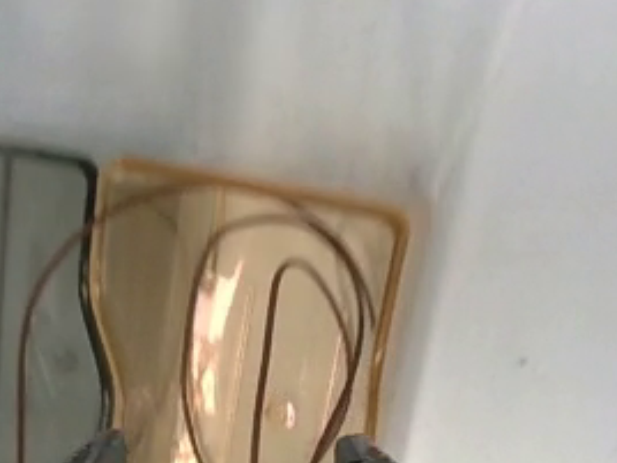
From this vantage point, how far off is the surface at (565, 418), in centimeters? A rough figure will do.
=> 27
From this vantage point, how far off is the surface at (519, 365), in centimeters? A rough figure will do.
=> 27
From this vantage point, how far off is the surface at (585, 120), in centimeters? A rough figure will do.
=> 26
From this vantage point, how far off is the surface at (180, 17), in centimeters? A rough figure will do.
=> 29
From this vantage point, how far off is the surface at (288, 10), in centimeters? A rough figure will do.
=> 28
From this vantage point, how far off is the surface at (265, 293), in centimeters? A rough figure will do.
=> 29
